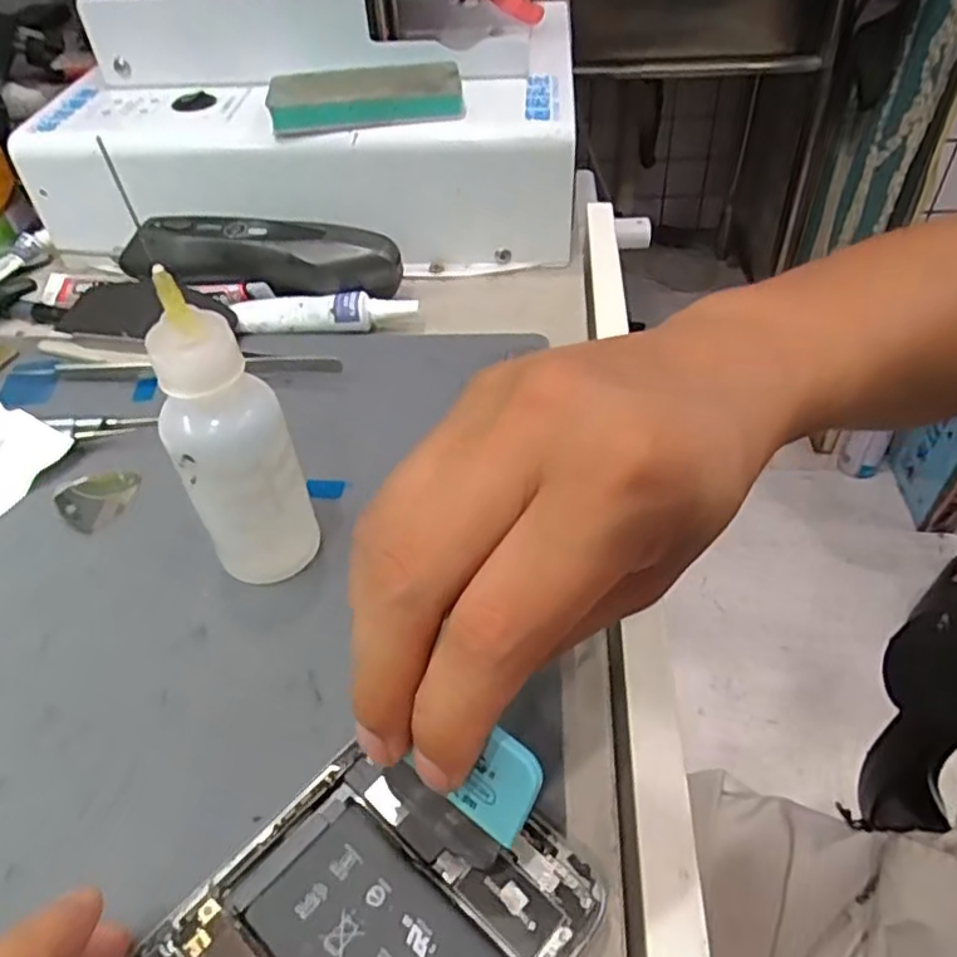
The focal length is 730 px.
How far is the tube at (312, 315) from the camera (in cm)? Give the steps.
Endpoints: (235, 314), (418, 311)
Physical size ≈ 8.7 cm
Apparent size = √((418 - 235)² + (314 - 311)²) = 183 px
Depth = focal length × physical size / apparent size = 730 × 8.7 / 183 = 34.7 cm
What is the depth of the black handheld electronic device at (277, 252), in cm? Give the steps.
Endpoints: (124, 248), (403, 267)
Physical size ≈ 14.0 cm
Apparent size = √((403 - 124)² + (267 - 248)²) = 280 px
Depth = focal length × physical size / apparent size = 730 × 14.0 / 280 = 36.5 cm
